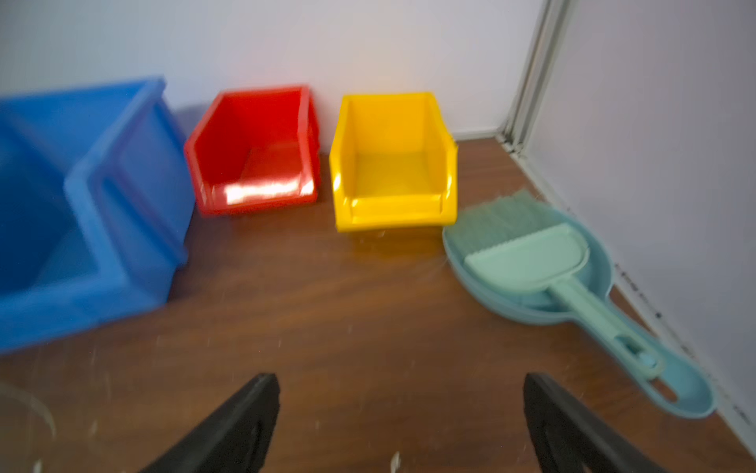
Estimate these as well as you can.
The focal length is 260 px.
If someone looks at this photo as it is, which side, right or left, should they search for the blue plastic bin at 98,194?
Left.
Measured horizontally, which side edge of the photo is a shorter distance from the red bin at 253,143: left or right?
Left.
